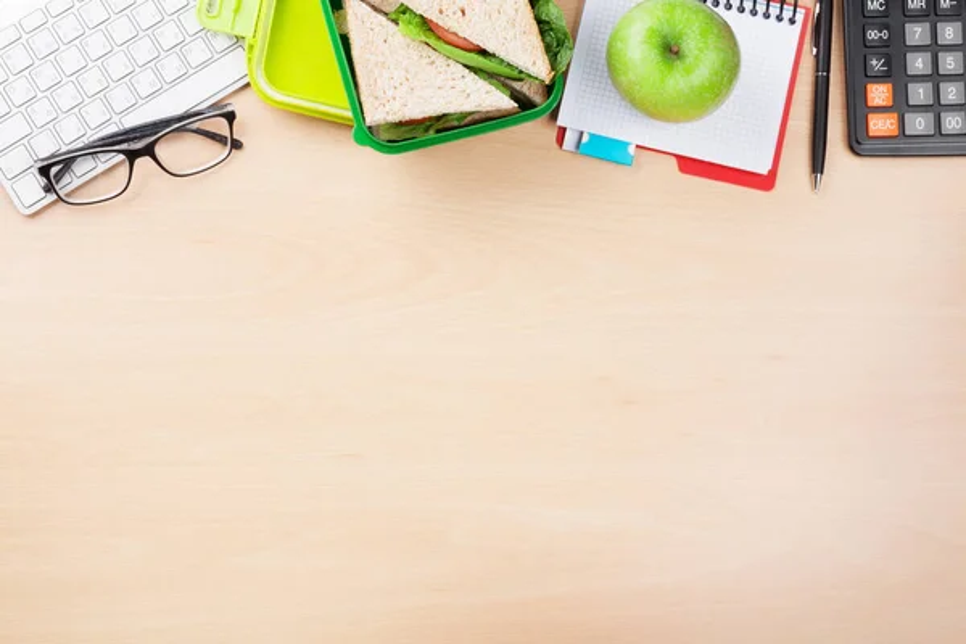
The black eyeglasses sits 1.021 meters from the camera.
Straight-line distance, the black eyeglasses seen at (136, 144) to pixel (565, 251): 0.309 meters.
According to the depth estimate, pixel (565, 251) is 1.068 meters from the camera.
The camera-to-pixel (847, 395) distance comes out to 1.085 meters.
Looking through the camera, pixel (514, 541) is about 1.070 meters away.
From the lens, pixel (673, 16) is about 1.006 meters away.
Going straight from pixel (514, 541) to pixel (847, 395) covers 0.265 meters.
